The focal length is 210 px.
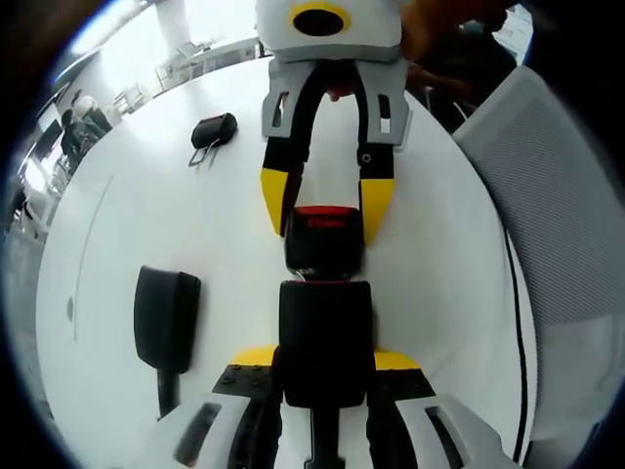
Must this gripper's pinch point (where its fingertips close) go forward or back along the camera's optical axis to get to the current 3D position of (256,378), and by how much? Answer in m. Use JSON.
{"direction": "back", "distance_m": 0.045}

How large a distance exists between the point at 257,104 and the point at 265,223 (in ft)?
0.72

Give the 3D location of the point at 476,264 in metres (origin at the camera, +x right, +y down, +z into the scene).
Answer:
(0.133, 0.012, 0.143)

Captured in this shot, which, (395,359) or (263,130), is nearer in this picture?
(395,359)

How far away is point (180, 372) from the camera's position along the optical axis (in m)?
0.10

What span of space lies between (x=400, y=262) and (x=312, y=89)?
14.2 cm

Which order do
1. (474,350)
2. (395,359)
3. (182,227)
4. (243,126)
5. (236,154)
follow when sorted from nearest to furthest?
(395,359) < (474,350) < (182,227) < (236,154) < (243,126)

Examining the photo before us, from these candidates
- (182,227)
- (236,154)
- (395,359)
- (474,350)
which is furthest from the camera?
(236,154)

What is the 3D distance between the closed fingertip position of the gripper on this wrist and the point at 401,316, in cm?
5.5

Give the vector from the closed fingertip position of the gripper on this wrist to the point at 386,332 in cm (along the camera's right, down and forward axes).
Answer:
(3.9, -0.4, 1.0)

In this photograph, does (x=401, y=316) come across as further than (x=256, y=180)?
No

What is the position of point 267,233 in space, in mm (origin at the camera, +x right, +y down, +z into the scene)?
(-42, -13, 154)

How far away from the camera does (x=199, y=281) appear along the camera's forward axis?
0.441 feet

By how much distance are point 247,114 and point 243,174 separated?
12.7 cm

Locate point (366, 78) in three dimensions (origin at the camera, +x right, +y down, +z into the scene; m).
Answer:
(0.028, -0.108, 0.095)

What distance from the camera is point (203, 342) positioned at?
12.1 cm

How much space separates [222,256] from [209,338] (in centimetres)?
6.3

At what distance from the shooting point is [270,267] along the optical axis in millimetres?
143

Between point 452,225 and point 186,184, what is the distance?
0.878 ft

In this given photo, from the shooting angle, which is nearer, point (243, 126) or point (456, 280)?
point (456, 280)

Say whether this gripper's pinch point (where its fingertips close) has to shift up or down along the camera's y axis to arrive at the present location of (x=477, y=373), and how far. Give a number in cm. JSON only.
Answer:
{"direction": "down", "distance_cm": 4.0}

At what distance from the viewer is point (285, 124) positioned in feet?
0.39

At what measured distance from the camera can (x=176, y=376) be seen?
0.11 metres

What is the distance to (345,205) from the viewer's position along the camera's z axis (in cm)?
16.3

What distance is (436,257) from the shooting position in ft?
0.48

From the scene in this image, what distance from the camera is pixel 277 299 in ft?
0.44

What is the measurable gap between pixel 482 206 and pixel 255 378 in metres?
0.24
